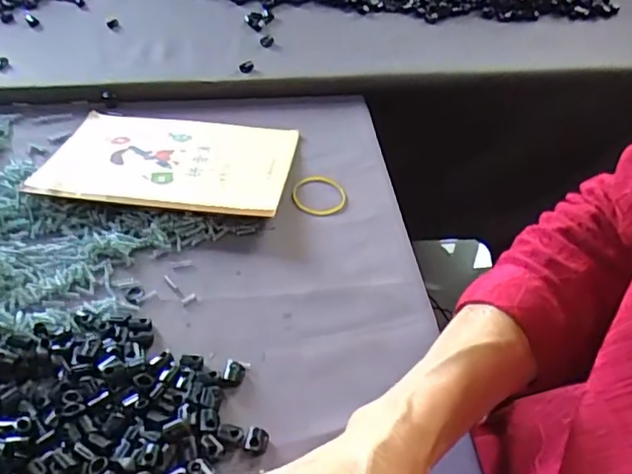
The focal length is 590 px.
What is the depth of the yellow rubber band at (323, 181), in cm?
50.9
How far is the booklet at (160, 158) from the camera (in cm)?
52.8
